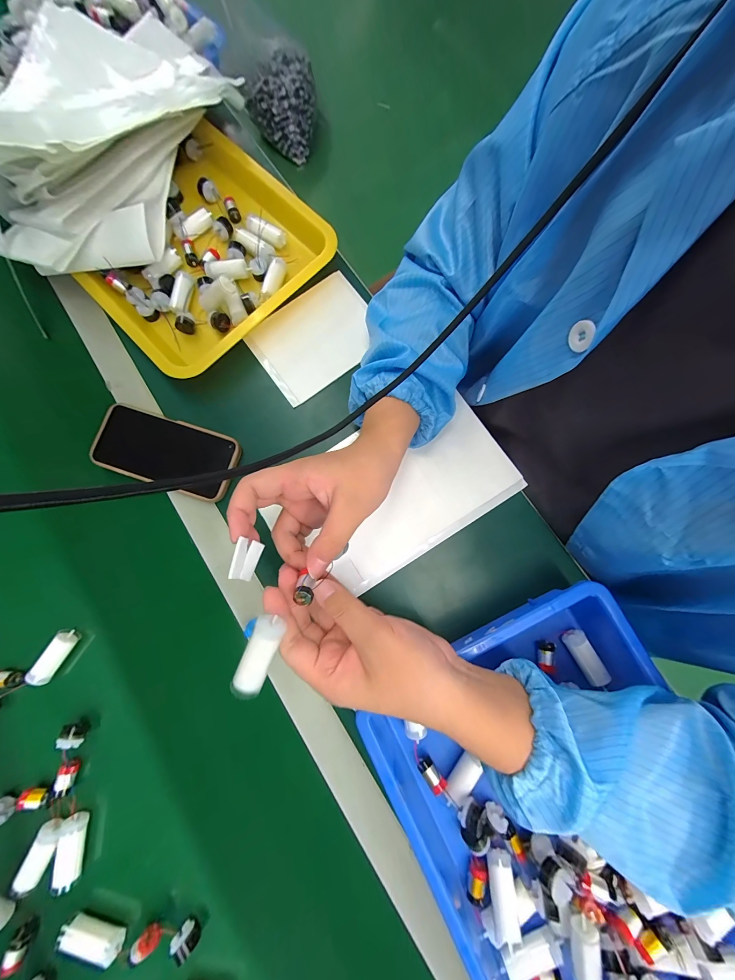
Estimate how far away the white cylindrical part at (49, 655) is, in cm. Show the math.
Opposite edges: (74, 629), (30, 686)
Actual size ~ 7.6 cm
Size in pixels = sqrt((74 - 30)**2 + (686 - 629)**2) = 72 px
Focal length ~ 320 px
Depth = focal length * actual size / size in pixels = 320 * 7.6 / 72 = 33.8 cm
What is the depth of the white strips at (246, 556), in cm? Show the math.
Opposite edges: (254, 539), (244, 581)
Actual size ~ 3.2 cm
Size in pixels = sqrt((254 - 244)**2 + (581 - 539)**2) = 43 px
Depth = focal length * actual size / size in pixels = 320 * 3.2 / 43 = 23.8 cm
